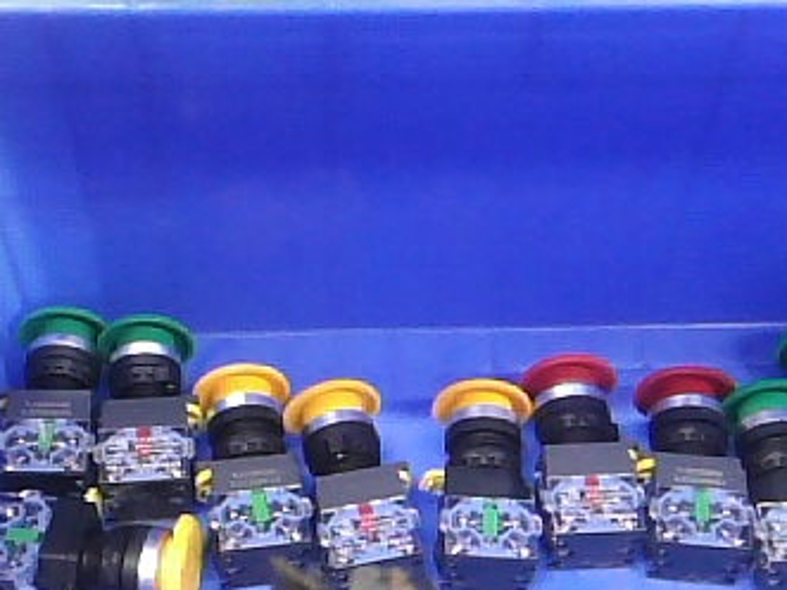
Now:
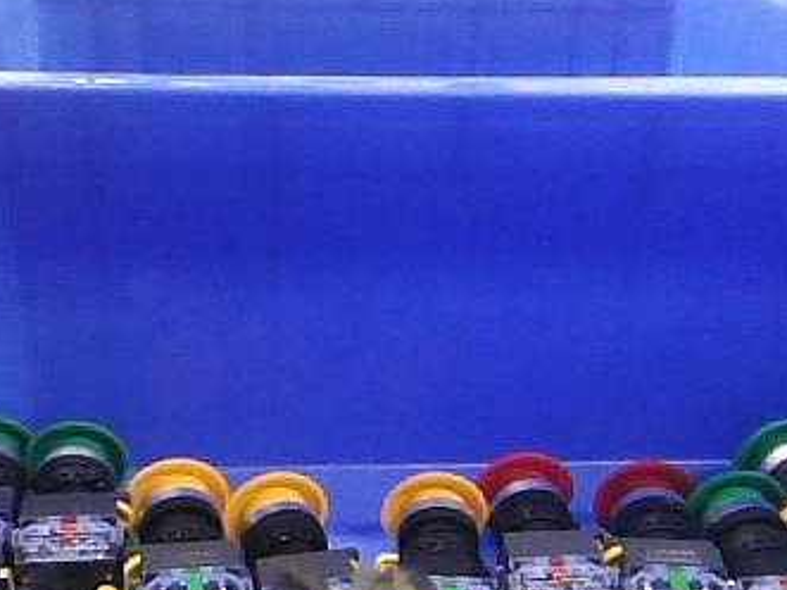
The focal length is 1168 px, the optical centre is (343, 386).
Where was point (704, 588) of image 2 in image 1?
[725, 512]
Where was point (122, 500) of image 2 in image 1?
[191, 403]
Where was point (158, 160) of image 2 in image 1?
[214, 76]
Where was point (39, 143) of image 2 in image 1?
[92, 63]
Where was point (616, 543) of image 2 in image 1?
[650, 456]
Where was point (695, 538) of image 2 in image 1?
[724, 455]
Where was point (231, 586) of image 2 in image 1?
[293, 506]
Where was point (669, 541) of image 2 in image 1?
[699, 457]
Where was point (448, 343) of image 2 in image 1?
[505, 231]
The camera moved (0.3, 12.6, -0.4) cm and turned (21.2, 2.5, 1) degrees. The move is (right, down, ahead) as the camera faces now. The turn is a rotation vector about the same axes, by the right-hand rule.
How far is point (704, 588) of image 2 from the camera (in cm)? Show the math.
In image 1: (725, 512)
Lens distortion: small
With the camera's turn undone = (725, 512) rotated by (-21.2, -2.5, -1) degrees = (716, 977)
Parallax in y = 977 - 588 = 389 px
Pixels from centre = 977 - 386 = 591 px
Depth = (focal length * move down - pixels from centre * move ahead) / parallax = (1168 * 12.6 - 591 * (-0.4)) / 389 = (14716.8 - (-236.4)) / 389 = 14953.2 / 389 = 38.4 cm
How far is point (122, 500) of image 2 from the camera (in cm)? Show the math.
In image 1: (191, 403)
Lens distortion: small
With the camera's turn undone = (191, 403) rotated by (-21.2, -2.5, -1) degrees = (128, 864)
Parallax in y = 864 - 500 = 364 px
Pixels from centre = 864 - 386 = 478 px
Depth = (focal length * move down - pixels from centre * move ahead) / parallax = (1168 * 12.6 - 478 * (-0.4)) / 364 = (14716.8 - (-191.2)) / 364 = 14908 / 364 = 41.0 cm
